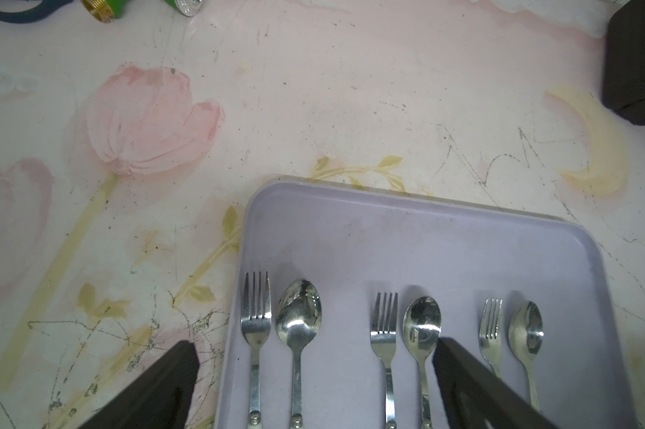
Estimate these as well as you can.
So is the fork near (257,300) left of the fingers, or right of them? Left.
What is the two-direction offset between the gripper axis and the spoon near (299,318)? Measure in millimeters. 14 mm left, then 70 mm down.
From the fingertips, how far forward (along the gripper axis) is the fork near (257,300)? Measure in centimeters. 9.1 cm.
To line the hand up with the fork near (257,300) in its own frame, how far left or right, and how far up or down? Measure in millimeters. 49 mm left, then 65 mm down.
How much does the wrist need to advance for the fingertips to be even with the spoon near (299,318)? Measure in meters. 0.078 m.
